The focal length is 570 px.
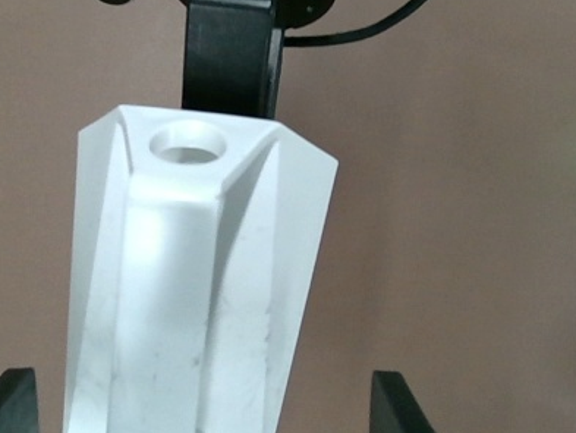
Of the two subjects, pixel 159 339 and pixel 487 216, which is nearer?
pixel 159 339

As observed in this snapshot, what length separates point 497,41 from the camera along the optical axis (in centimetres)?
66.2

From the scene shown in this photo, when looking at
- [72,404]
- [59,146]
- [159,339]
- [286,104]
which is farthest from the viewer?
[286,104]

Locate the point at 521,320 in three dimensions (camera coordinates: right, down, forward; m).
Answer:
(0.237, 0.106, 0.607)

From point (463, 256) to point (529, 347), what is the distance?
0.111m

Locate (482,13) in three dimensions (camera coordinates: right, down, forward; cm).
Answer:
(22.5, -23.5, 66.6)

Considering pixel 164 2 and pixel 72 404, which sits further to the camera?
pixel 164 2

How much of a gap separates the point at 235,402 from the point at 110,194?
8.5 cm

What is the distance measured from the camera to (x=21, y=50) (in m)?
0.568

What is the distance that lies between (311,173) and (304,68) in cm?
42.1

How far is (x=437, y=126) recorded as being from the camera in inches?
24.81

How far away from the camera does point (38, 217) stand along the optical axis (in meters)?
0.542

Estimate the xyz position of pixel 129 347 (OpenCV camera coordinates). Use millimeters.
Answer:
(-50, 41, 178)

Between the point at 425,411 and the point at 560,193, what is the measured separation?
277mm

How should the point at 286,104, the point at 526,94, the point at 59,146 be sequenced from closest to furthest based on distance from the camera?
1. the point at 59,146
2. the point at 286,104
3. the point at 526,94

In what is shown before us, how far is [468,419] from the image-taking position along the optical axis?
581mm

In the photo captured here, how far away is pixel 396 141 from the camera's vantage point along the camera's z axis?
619 mm

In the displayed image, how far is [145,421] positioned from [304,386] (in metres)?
0.394

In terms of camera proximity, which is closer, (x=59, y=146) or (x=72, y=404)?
(x=72, y=404)

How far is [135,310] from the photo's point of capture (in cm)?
17.7

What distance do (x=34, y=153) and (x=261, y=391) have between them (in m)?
0.445

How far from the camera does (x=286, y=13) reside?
264mm

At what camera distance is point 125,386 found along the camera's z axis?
18.0 centimetres
